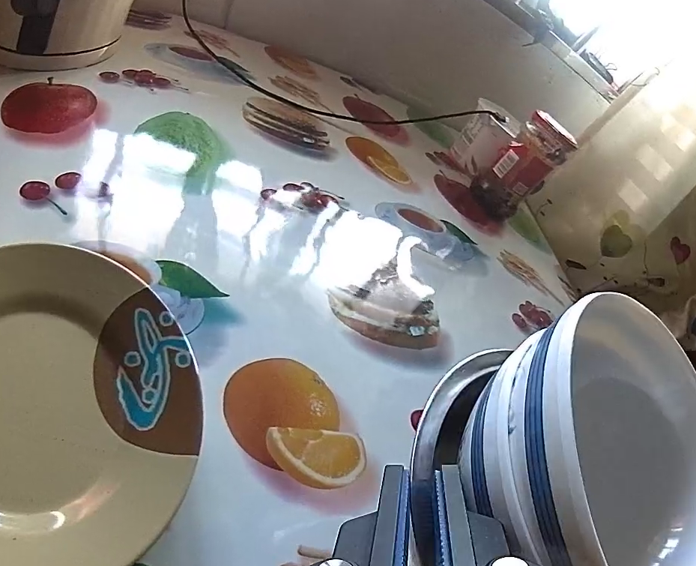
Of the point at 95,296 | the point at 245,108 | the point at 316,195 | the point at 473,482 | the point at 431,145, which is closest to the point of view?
the point at 473,482

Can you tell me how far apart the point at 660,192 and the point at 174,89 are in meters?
0.63

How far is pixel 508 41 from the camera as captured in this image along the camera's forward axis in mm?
589

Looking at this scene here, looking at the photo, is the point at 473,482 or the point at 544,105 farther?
the point at 544,105

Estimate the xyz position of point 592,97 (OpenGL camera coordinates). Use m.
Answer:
(0.397, 0.335, -0.663)

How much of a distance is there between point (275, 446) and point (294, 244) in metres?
0.15

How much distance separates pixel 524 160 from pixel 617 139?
24.0 cm

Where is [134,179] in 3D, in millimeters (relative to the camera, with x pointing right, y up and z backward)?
(-145, 74, -283)

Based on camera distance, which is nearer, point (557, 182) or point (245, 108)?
point (245, 108)

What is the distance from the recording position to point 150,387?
171 mm

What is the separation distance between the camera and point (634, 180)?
57.5 cm

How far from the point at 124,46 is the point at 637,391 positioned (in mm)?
516

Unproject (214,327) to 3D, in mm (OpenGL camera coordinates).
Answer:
(-73, -22, -242)

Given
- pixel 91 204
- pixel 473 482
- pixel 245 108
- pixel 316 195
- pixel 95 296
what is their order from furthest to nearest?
1. pixel 245 108
2. pixel 316 195
3. pixel 91 204
4. pixel 95 296
5. pixel 473 482

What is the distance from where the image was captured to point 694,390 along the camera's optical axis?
0.14 meters

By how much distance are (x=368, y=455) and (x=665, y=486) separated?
152 millimetres

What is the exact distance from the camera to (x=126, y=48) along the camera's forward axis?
15.58 inches

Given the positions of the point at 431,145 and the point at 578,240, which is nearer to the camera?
the point at 431,145

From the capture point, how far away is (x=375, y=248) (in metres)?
0.36

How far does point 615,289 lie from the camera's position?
25.33 inches

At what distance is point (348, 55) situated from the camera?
59.8 centimetres

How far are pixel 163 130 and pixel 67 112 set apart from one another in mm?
84

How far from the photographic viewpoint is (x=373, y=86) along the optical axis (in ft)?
2.08
